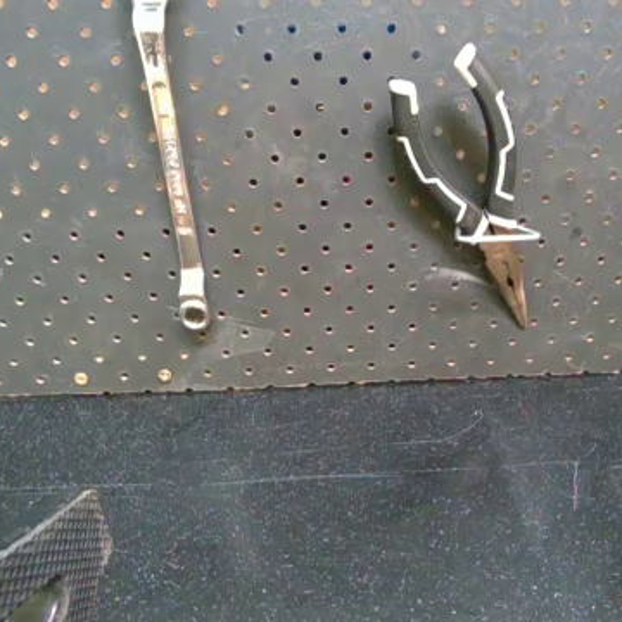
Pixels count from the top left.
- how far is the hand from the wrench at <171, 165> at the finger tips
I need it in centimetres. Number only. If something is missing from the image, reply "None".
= 25.3
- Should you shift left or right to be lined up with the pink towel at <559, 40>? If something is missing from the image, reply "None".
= None
